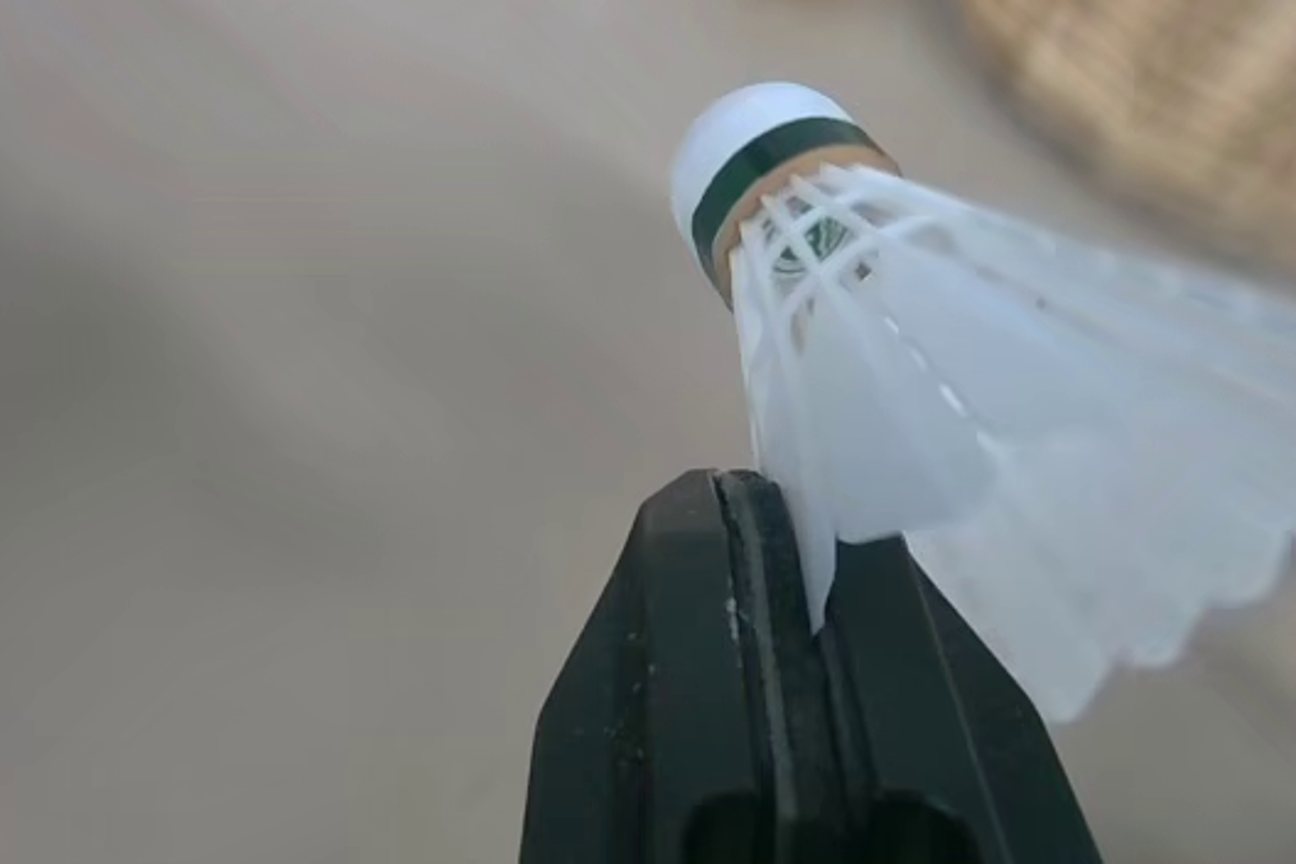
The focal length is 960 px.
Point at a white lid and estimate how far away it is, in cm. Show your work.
Pixel: (742, 116)
Edges: (673, 198), (810, 89)
Apparent span = √((810 - 673)² + (198 - 89)²) = 175 px
Actual span ≈ 2.2 cm
Depth = focal length × actual span / apparent span = 960 × 2.2 / 175 = 12.1 cm
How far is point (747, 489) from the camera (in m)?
0.08
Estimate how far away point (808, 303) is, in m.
0.10
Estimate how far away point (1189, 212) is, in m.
0.29
